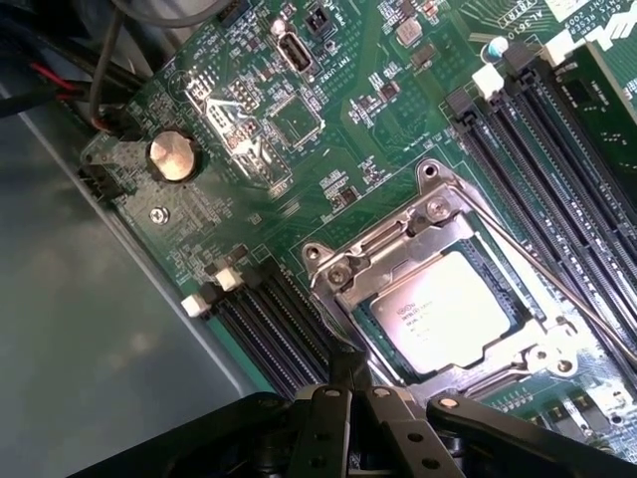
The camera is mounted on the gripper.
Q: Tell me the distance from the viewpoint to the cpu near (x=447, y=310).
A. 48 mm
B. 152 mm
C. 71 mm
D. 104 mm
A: B. 152 mm
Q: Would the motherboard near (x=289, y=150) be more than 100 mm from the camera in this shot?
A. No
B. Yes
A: B. Yes
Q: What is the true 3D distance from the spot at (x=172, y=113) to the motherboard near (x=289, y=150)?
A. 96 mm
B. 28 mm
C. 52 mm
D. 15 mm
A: C. 52 mm
